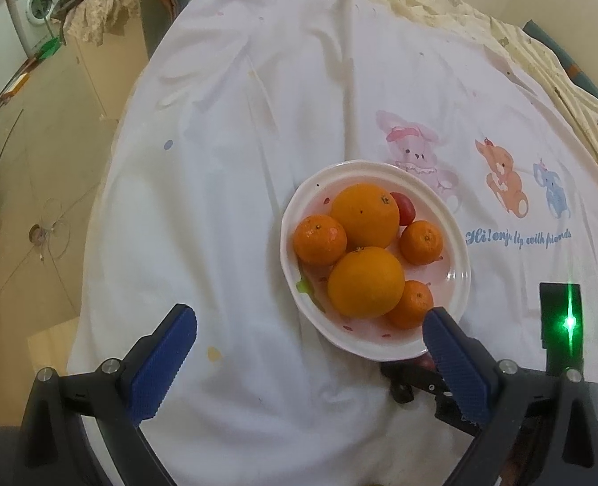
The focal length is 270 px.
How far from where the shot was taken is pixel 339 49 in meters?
0.34

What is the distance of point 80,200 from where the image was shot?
0.71m

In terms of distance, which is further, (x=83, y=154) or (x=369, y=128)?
(x=83, y=154)

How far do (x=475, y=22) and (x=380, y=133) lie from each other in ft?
3.16

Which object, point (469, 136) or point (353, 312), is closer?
point (353, 312)

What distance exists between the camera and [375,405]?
0.662 feet

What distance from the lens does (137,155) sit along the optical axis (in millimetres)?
230

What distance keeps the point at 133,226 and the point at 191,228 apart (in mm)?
58

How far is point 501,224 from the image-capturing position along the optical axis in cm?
28.0

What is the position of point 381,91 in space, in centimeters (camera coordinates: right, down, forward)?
(12.1, -22.4, 34.7)

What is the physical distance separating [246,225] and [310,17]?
0.45 m

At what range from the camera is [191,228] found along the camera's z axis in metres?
0.20

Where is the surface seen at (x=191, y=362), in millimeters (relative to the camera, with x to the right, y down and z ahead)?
(-78, 87, 176)

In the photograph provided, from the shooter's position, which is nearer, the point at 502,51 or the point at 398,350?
the point at 398,350

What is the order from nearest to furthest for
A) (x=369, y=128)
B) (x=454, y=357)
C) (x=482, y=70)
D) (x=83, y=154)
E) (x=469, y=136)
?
(x=454, y=357), (x=369, y=128), (x=469, y=136), (x=482, y=70), (x=83, y=154)

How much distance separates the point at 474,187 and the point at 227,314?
0.33 meters

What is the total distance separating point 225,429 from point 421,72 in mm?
562

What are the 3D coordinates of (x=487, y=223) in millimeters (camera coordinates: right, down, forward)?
(234, -22, 282)

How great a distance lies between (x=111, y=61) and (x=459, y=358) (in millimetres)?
869

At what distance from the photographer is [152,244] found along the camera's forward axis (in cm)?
20.2

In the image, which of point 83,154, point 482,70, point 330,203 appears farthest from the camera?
point 83,154

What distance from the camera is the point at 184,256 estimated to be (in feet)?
0.66

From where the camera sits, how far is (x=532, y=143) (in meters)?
0.38
